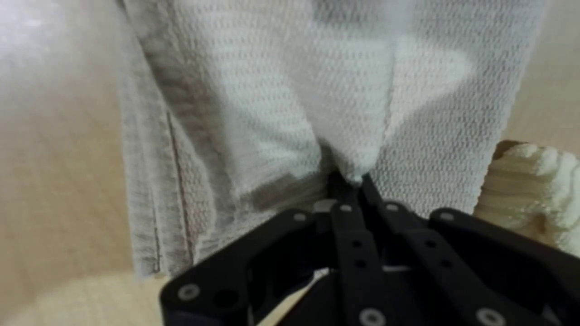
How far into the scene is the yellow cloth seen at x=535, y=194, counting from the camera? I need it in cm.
I'd estimate 17.6 cm.
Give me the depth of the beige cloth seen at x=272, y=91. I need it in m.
0.144 m.
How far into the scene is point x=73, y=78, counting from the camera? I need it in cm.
Point x=73, y=78 sits about 13.3 cm away.
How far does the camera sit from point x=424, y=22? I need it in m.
Approximately 0.142 m.
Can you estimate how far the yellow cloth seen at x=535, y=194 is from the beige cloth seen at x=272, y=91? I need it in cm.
14.9 cm or so.
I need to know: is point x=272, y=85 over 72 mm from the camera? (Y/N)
Y
